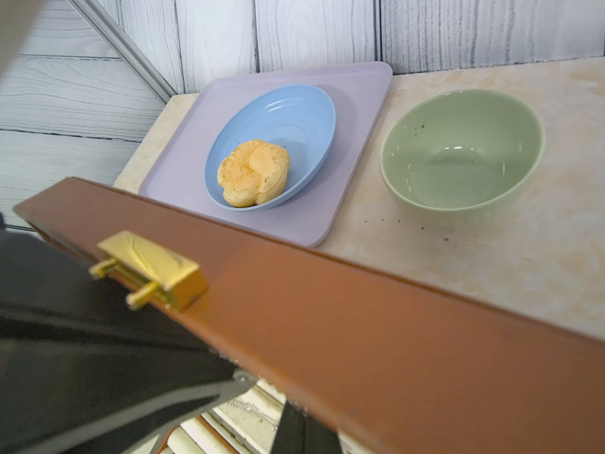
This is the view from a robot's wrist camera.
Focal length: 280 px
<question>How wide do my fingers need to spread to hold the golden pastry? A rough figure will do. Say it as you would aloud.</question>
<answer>nine centimetres</answer>
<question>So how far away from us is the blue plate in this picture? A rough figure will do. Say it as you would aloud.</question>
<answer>thirty-nine centimetres</answer>
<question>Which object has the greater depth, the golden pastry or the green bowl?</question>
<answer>the golden pastry</answer>
